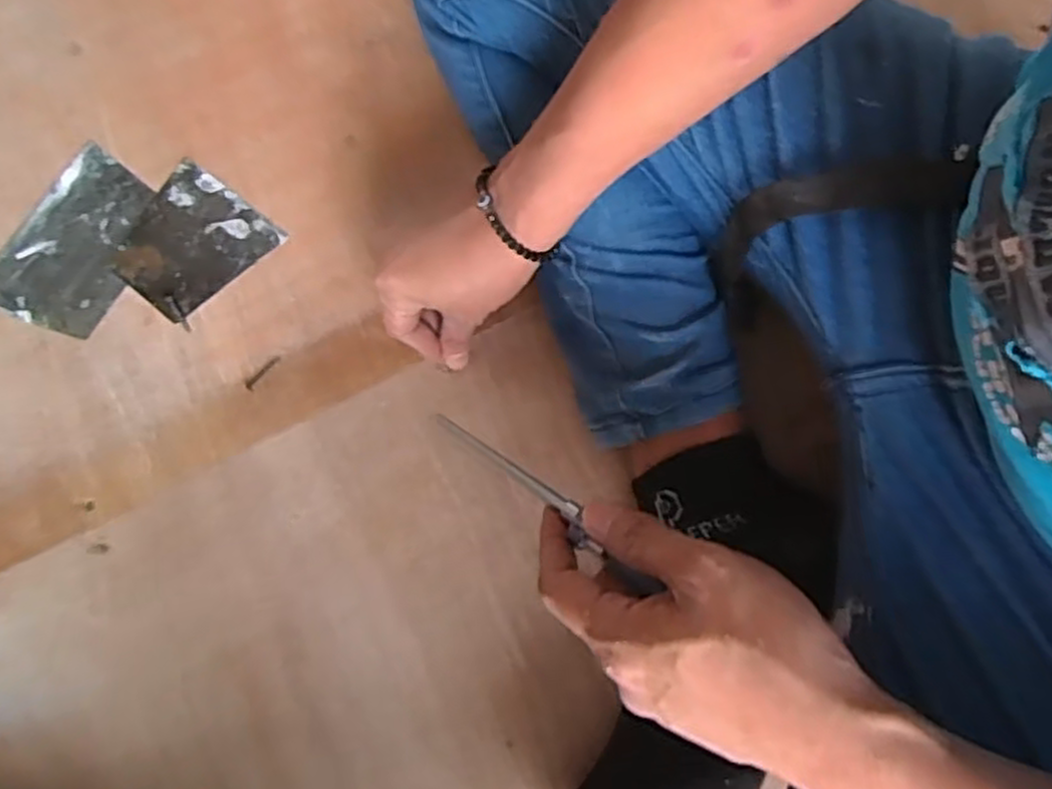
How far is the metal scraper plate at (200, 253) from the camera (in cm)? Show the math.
Edge pixels: (238, 194), (146, 302)
True size: about 10.4 cm
Apparent size = sqrt((238 - 146)^2 + (302 - 194)^2) = 142 px
Focal length: about 770 px
Distance = focal length * true size / apparent size = 770 * 10.4 / 142 = 56.4 cm
